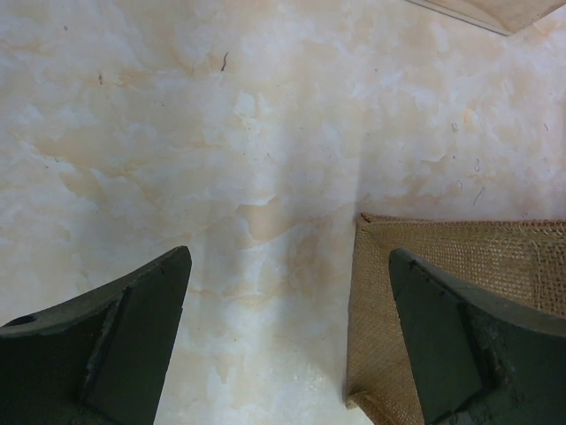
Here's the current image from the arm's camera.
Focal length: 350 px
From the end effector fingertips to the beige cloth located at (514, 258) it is 9.1 cm.
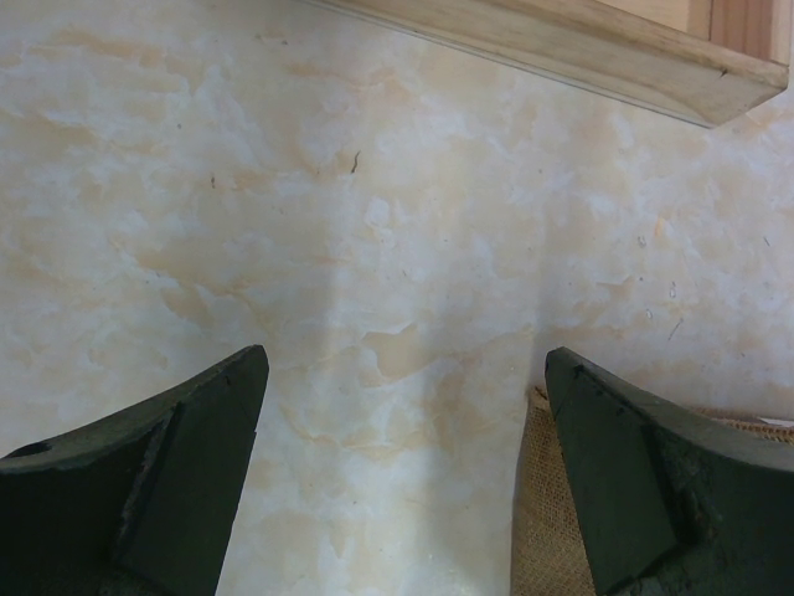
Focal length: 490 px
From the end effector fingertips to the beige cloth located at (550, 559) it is 17.7 cm.
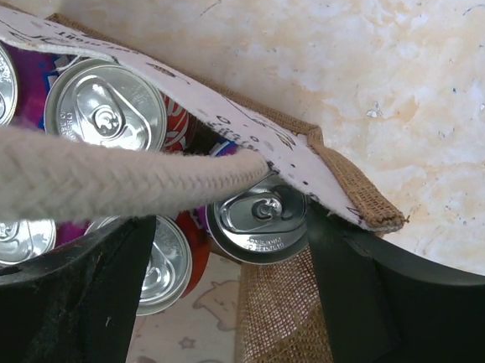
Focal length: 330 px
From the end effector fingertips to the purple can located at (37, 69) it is 10.8 cm.
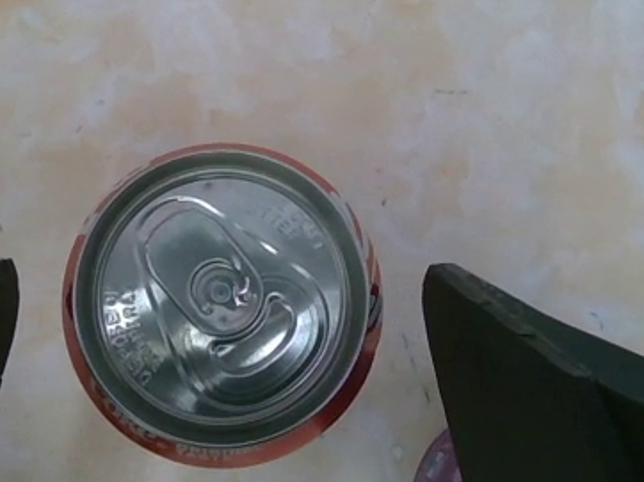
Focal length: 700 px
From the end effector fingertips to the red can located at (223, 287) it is 2.3 cm.
